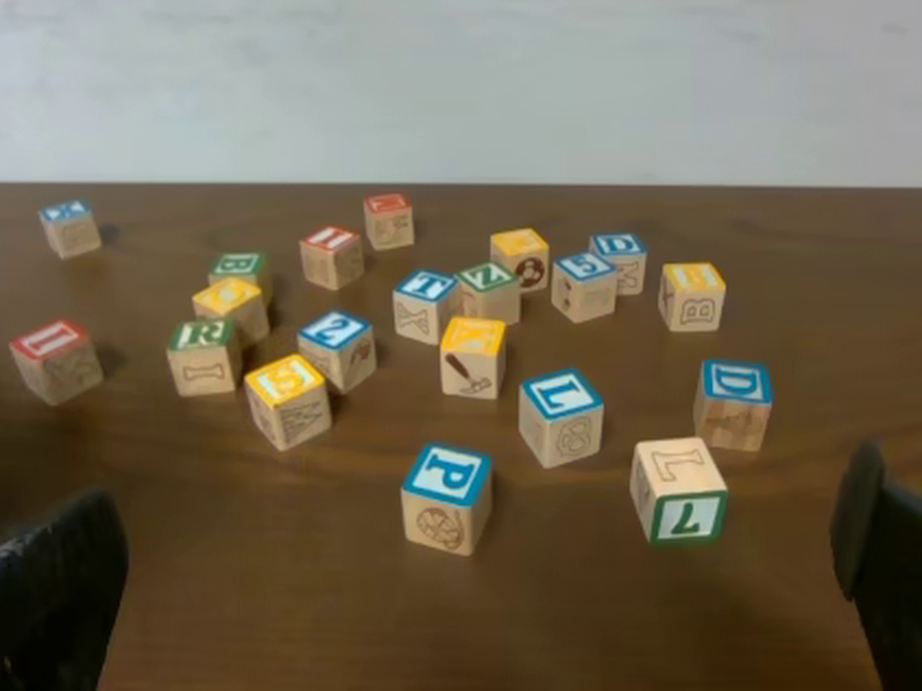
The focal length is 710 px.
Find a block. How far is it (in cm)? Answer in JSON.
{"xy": [445, 495], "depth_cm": 28.0}
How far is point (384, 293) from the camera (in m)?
0.471
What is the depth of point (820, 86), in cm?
57.3
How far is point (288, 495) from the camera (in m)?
0.323
